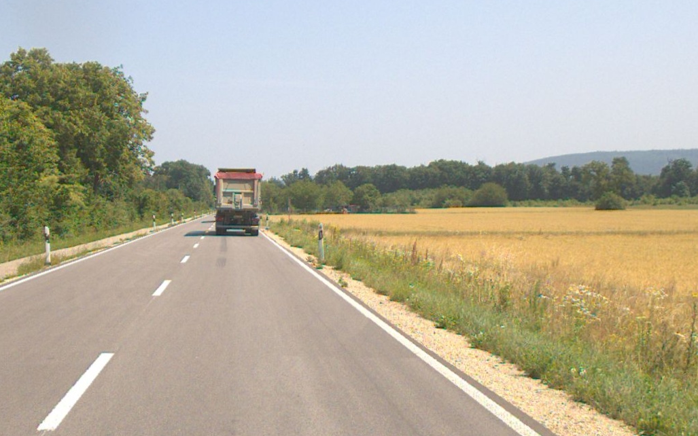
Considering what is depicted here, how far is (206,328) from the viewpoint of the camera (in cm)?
1429

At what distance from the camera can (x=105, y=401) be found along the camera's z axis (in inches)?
339

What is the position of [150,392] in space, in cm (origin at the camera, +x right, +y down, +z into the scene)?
(-165, 139, 906)

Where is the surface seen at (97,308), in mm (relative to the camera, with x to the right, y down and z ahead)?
(-3972, 1368, 17090)

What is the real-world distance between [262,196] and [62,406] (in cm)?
5221

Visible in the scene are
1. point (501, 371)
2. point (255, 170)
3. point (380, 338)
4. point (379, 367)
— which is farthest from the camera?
point (255, 170)

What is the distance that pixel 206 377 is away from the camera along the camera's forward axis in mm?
10053

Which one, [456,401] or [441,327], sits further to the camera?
[441,327]

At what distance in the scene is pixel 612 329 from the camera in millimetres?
13966

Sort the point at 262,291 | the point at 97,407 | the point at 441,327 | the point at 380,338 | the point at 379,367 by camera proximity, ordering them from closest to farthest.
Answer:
1. the point at 97,407
2. the point at 379,367
3. the point at 380,338
4. the point at 441,327
5. the point at 262,291

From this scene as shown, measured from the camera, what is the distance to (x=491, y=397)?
931cm

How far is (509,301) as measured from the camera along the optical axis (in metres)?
18.3

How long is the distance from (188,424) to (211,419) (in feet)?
1.07

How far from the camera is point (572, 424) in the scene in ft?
28.0

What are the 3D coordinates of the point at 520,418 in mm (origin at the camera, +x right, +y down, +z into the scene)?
(1286, 1439, 8463)

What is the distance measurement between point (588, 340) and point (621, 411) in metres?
3.80

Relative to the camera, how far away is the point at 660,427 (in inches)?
336

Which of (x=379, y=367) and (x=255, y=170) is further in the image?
(x=255, y=170)

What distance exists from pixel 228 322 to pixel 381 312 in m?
3.35

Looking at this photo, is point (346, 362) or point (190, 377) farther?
point (346, 362)

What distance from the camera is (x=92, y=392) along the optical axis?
356 inches

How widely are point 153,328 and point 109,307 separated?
3.11 metres

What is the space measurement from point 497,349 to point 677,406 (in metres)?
4.43
